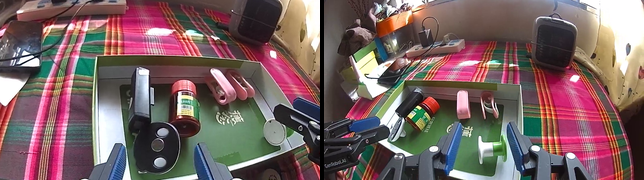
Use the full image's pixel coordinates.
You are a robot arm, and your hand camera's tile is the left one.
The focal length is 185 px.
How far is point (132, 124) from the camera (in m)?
0.166
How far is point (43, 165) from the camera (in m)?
0.138
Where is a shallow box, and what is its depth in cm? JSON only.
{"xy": [111, 64], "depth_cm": 20.8}
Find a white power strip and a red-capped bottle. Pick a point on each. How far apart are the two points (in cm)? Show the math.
White power strip: at (85, 9), depth ≈ 33.4 cm
Red-capped bottle: at (184, 106), depth ≈ 17.1 cm
Gap across the image ≈ 26.5 cm
Depth gap = 33.4 - 17.1 = 16.3 cm
Total distance = √(gap across the image² + depth gap²) = √(26.5² + 16.3²) = 31.1 cm
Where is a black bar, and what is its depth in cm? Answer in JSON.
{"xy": [140, 97], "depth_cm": 17.6}
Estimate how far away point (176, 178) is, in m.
0.153
